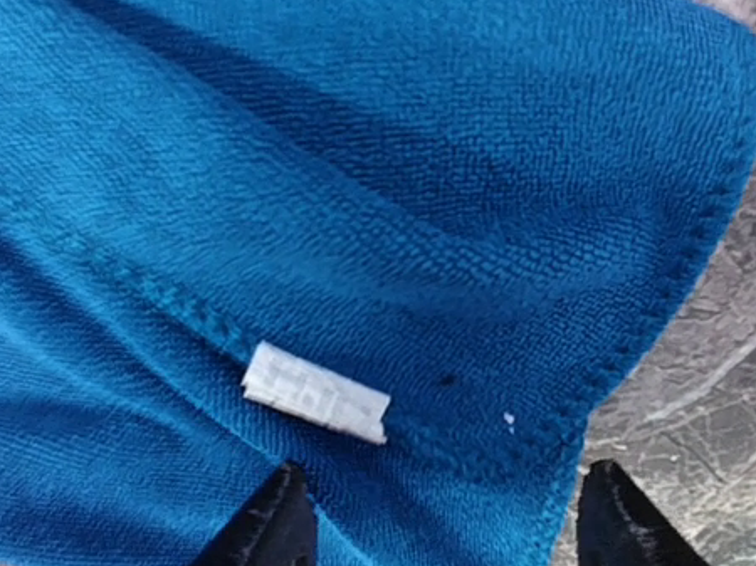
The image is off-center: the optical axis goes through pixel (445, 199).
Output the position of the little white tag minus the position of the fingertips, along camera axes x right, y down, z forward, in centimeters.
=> (-2.7, -2.2, -0.4)
